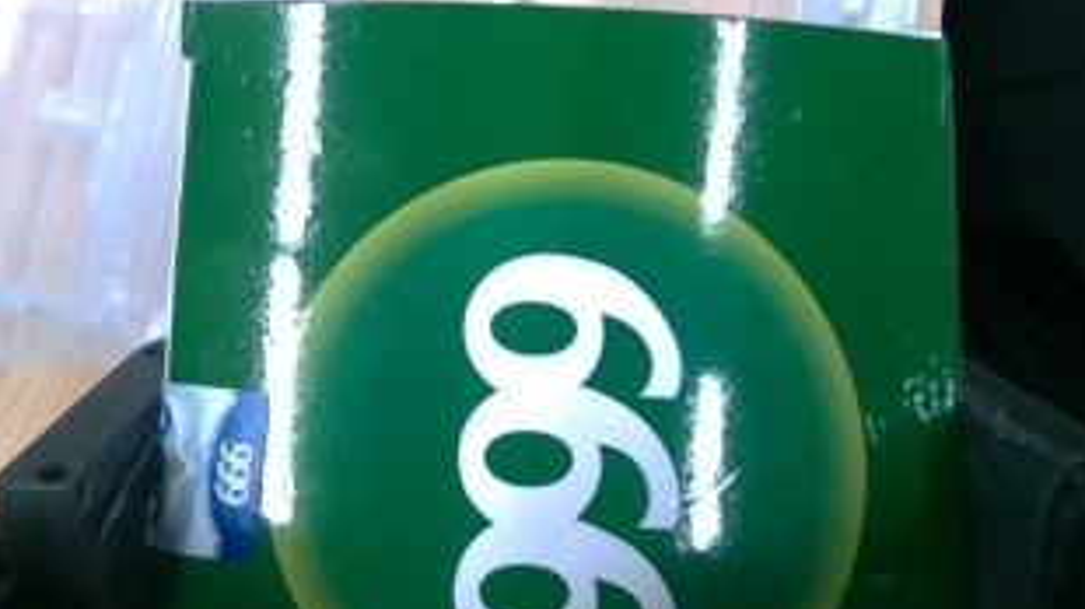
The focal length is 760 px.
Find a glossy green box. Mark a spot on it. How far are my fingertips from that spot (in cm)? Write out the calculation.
Where the fingertips would meet: at (516, 372), depth ~ 11.4 cm
Glossy green box: at (568, 274), depth ~ 7.3 cm
Ahead = object depth - fingertip depth = 7.3 - 11.4 = -4.1 cm
Right of the fingertips ~ 0.2 cm
Down from the fingertips ~ -1.2 cm
Total distance = sqrt(ahead**2 + right**2 + down**2) = sqrt((-4.1)**2 + 0.2**2 + (-1.2)**2) = 4.3 cm
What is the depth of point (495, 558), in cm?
7.3
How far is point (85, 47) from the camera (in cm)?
34.8
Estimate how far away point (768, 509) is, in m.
0.07
